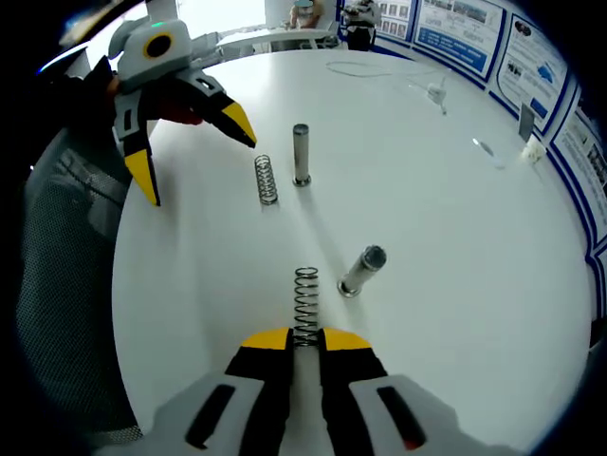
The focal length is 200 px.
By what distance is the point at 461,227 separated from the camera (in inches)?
6.21

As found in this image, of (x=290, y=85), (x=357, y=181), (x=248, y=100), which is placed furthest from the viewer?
(x=290, y=85)

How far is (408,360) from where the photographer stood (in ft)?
0.353

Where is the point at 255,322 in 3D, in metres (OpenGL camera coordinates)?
(-0.035, -0.060, -0.123)

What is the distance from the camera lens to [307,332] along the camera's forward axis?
4.71 inches

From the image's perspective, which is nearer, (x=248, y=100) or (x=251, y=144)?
(x=251, y=144)

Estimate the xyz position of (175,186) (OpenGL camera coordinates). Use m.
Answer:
(-0.144, 0.053, -0.182)

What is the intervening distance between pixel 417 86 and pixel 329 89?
0.282 m

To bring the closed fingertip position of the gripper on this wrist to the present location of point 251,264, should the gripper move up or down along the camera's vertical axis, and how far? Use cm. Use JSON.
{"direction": "up", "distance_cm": 4.0}

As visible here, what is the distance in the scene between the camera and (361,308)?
0.128 metres

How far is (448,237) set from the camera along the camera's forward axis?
0.153m

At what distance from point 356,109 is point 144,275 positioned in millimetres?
335

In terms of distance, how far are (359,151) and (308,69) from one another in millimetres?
341

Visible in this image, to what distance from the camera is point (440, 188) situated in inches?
7.09

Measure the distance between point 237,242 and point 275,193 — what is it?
53mm

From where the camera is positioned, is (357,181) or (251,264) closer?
(251,264)

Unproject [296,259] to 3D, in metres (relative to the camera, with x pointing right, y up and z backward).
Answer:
(-0.008, -0.018, -0.145)

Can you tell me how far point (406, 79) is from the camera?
1.230 ft

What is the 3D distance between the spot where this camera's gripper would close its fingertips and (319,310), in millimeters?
12

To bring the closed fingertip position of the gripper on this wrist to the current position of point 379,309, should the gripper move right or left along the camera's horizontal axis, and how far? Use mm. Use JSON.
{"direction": "right", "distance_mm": 47}

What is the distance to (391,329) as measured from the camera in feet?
0.393

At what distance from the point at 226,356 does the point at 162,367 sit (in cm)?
6.3

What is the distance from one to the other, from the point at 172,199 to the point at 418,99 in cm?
47.1

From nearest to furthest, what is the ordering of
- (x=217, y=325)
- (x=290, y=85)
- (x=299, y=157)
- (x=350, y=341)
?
(x=350, y=341) < (x=217, y=325) < (x=299, y=157) < (x=290, y=85)

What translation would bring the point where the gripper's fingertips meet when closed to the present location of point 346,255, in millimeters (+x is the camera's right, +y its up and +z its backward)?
(26, 46, -21)

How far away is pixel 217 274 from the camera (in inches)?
5.46

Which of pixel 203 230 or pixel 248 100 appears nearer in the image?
pixel 203 230
